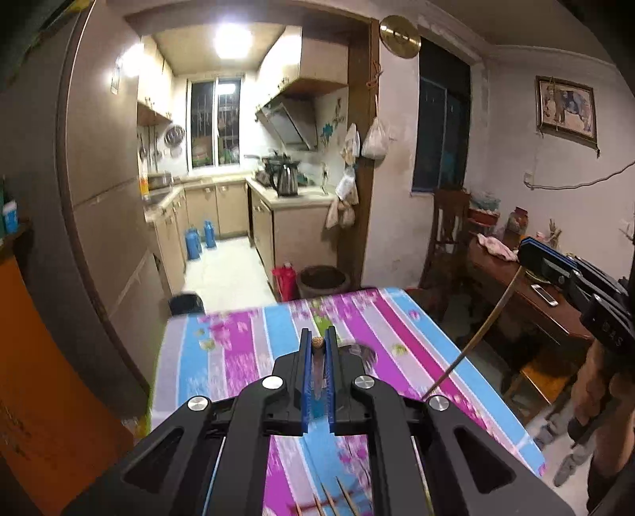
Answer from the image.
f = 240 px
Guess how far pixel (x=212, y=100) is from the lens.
Estimated at 253 cm.
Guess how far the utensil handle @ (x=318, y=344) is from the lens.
Estimated at 12 cm.
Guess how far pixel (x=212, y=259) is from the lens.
Estimated at 259 cm.
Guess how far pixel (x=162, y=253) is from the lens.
Estimated at 147 cm.
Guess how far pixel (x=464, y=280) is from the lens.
Estimated at 162 cm.
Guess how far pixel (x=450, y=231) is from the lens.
Estimated at 187 cm.
